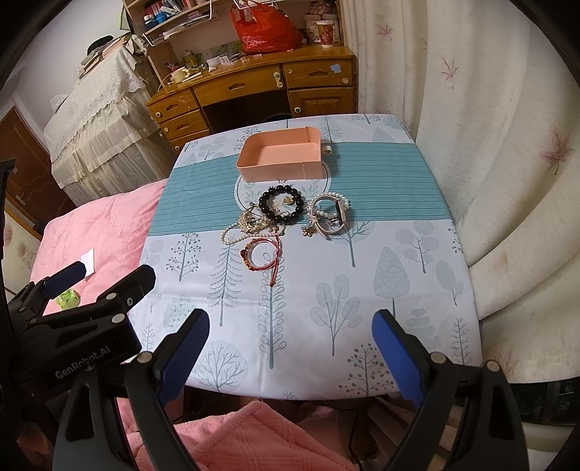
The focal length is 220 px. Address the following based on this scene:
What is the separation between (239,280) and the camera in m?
0.363

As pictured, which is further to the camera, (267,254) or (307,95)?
(307,95)

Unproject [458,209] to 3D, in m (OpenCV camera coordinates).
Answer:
(0.326, -0.078, 0.336)

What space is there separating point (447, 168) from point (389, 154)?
0.144 metres

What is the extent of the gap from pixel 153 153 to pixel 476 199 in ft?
5.322

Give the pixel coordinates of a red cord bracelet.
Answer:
(262, 255)

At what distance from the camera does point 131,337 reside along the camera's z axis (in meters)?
0.078

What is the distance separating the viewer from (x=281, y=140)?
19.32 inches

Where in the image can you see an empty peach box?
(281, 158)

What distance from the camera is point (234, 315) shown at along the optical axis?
336mm

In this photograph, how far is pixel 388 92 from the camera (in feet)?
1.882

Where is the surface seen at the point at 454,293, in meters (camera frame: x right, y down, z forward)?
(0.266, 0.072, 0.285)

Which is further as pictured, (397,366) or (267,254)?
(267,254)

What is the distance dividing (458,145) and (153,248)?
2.158ft

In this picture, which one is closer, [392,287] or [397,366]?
[397,366]

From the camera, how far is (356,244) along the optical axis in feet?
1.168

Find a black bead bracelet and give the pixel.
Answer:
(282, 204)

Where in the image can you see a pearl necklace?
[247, 225]

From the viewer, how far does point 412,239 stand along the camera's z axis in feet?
1.119

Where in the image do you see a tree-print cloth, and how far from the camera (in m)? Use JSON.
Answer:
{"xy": [399, 272], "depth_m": 0.321}

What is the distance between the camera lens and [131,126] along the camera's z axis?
0.947m

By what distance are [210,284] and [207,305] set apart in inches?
1.50
